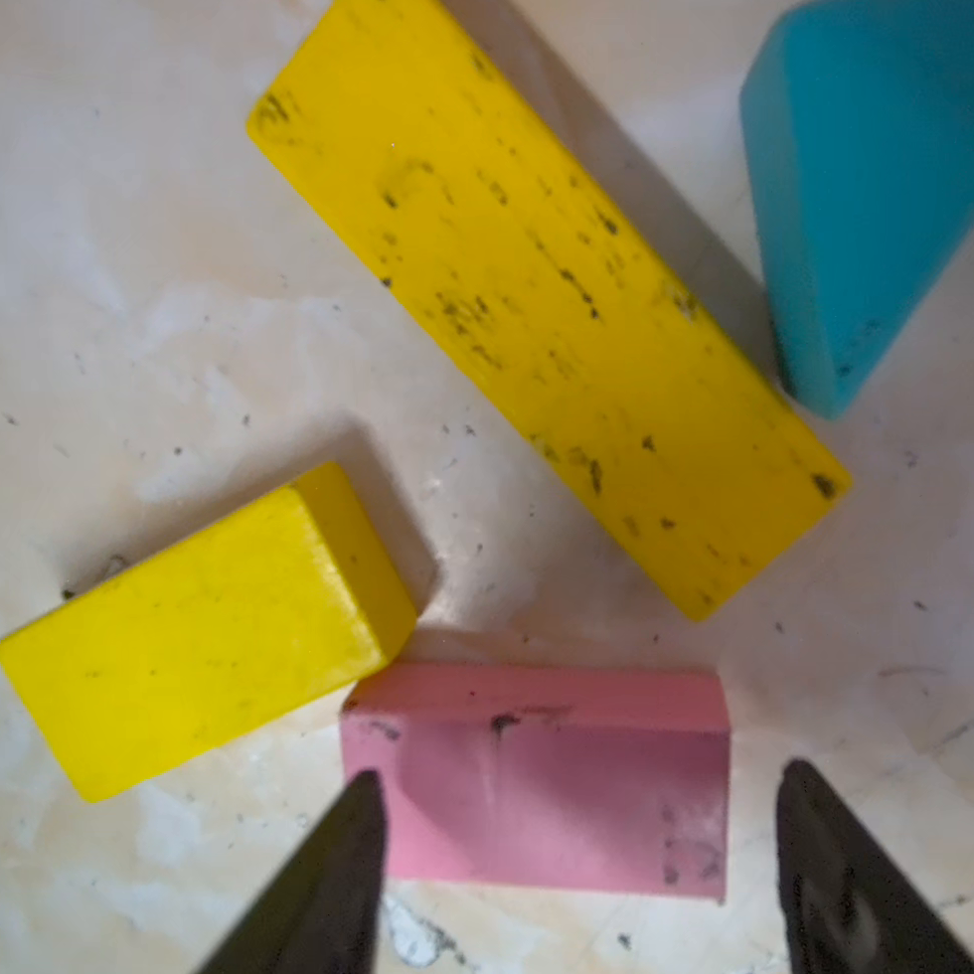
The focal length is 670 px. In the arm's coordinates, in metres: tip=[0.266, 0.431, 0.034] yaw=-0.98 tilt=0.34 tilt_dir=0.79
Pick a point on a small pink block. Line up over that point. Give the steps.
Small pink block: at (552, 776)
Spot straight below the gripper: (570, 796)
Gap right in the image ~ -0.003 m
Gap up in the image ~ 0.003 m
Image right, in the arm's axes = (cos(yaw), sin(yaw)) = (cos(-0.98), sin(-0.98)) = (0.557, -0.830)
Image up, in the arm's axes = (-sin(yaw), cos(yaw)) = (0.830, 0.557)
Move = gap right * image right + gap up * image up = -0.003 * (0.557, -0.830) + 0.003 * (0.830, 0.557) = (0.001, 0.004) m
New position = tip + move = (0.266, 0.431) + (0.001, 0.004) = (0.267, 0.435) m
Length of the move = sqrt(0.001**2 + 0.004**2) = 0.004 m
Lined up already (within 0.02 m)? 0.004 < 0.02, so yes
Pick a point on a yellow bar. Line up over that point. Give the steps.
Yellow bar: at (393, 126)
Spot straight below the gripper: (570, 796)
Gap right in the image ~ -0.024 m
Gap up in the image ~ 0.090 m
Image right, in the arm's axes = (cos(yaw), sin(yaw)) = (cos(-0.98), sin(-0.98)) = (0.557, -0.830)
Image up, in the arm's axes = (-sin(yaw), cos(yaw)) = (0.830, 0.557)
Move = gap right * image right + gap up * image up = -0.024 * (0.557, -0.830) + 0.090 * (0.830, 0.557) = (0.061, 0.070) m
New position = tip + move = (0.266, 0.431) + (0.061, 0.070) = (0.327, 0.501) m
Length of the move = sqrt(0.061**2 + 0.070**2) = 0.093 m
Lined up already (within 0.02 m)? 0.093 >= 0.02, so no
